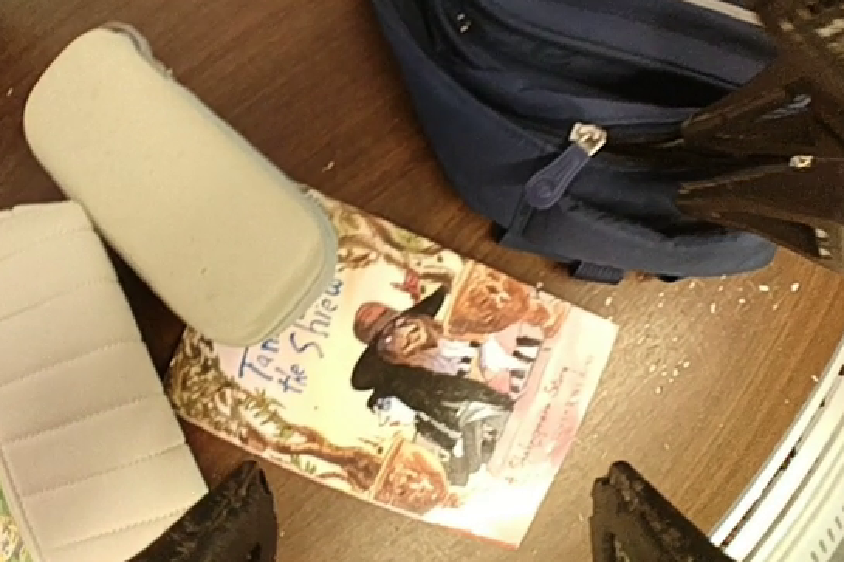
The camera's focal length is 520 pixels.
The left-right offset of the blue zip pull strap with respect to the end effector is 4.4 centimeters right.
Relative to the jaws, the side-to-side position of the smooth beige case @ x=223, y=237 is 8.4 centimeters left.
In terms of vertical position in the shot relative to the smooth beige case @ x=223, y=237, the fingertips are further down.
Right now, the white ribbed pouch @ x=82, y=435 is 15.9 centimeters from the gripper tips.
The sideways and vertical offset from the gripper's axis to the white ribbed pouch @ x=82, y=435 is 13.9 centimeters left and 5.8 centimeters down.
